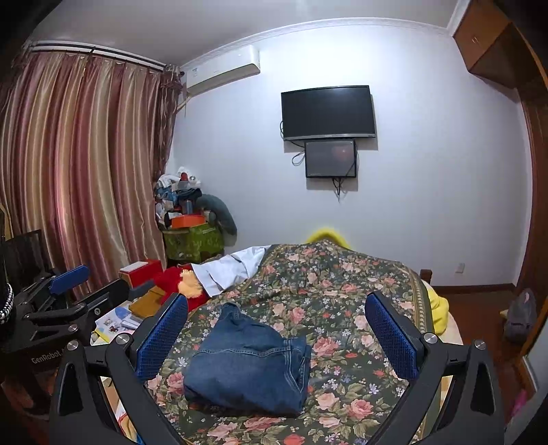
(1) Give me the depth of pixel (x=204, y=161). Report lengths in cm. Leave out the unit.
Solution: 200
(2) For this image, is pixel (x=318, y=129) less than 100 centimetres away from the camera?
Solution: No
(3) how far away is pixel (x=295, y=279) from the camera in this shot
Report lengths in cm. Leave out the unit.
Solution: 84
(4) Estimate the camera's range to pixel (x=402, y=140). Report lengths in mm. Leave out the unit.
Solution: 1317
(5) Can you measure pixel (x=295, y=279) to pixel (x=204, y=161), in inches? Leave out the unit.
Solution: 66
